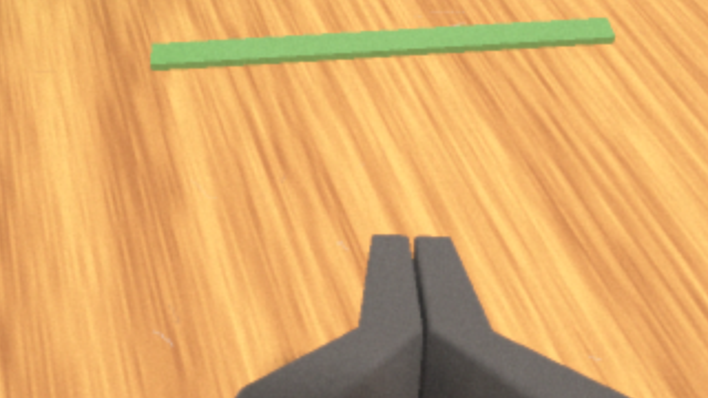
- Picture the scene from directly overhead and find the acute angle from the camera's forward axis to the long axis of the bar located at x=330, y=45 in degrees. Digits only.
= 84
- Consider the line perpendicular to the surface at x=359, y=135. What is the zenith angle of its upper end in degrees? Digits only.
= 0
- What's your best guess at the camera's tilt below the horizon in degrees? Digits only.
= 55
